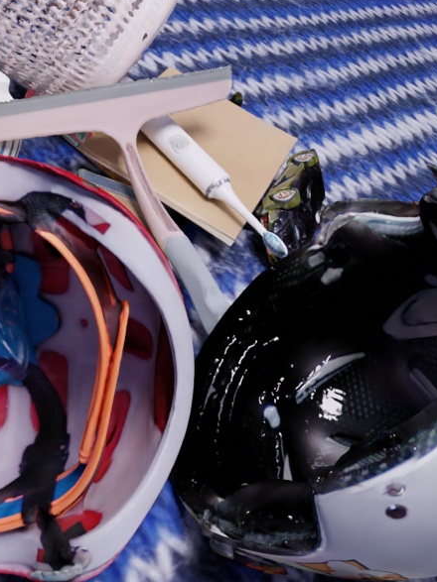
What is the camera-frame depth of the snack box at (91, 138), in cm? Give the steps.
Edges: (25, 92), (171, 167)
Actual size across the line of sight: about 14.7 cm
Size in the image = sqrt((171 - 25)^2 + (167 - 92)^2) = 164 px
Focal length: about 910 px
Distance = focal length * actual size / size in the image = 910 * 14.7 / 164 = 81.6 cm
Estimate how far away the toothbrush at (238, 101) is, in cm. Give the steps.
Edges: (232, 95), (255, 228)
Actual size across the line of sight: about 13.2 cm
Size in the image = sqrt((255 - 232)^2 + (228 - 95)^2) = 135 px
Distance = focal length * actual size / size in the image = 910 * 13.2 / 135 = 89.0 cm
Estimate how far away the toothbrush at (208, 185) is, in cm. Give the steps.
Edges: (151, 118), (287, 255)
Actual size across the line of sight: about 16.1 cm
Size in the image = sqrt((287 - 151)^2 + (255 - 118)^2) = 193 px
Distance = focal length * actual size / size in the image = 910 * 16.1 / 193 = 75.9 cm
